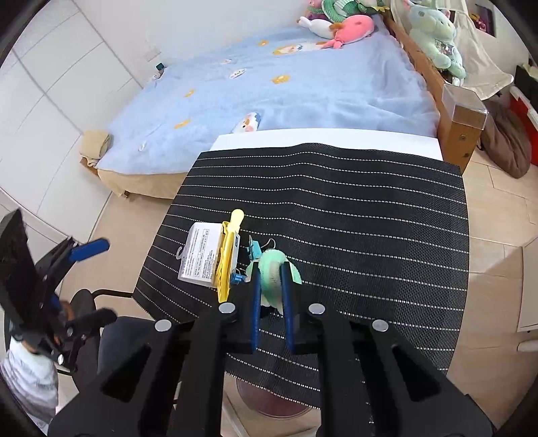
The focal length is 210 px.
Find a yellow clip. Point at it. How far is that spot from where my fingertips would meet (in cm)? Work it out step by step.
Where the fingertips would meet: pixel (270, 275), depth ≈ 12.9 cm
Yellow clip: pixel (230, 226), depth ≈ 23.0 cm
Forward = object depth - fingertip depth = 23.0 - 12.9 = 10.1 cm
Right of the fingertips ≈ -4.4 cm
Down from the fingertips ≈ -2.7 cm
Straight-line distance = √(forward² + right² + down²) = √(10.1² + (-4.4)² + (-2.7)²) = 11.3 cm
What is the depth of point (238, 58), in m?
0.908
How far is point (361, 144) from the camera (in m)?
0.247
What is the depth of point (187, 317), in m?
0.221
